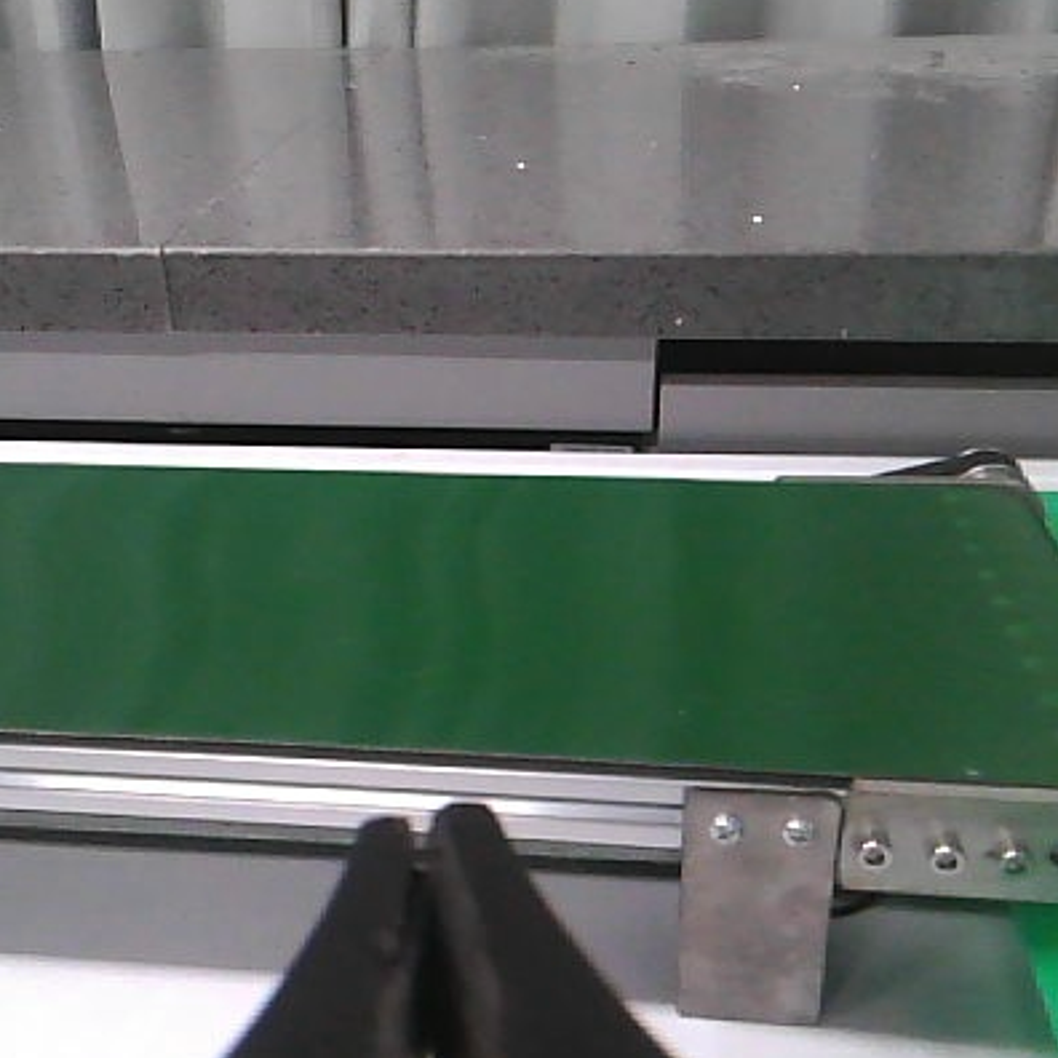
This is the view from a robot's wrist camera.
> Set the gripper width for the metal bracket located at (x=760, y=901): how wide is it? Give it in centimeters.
Around 3.3 cm, I'd say.
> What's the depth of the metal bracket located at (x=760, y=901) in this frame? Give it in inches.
Estimated at 11.8 in.
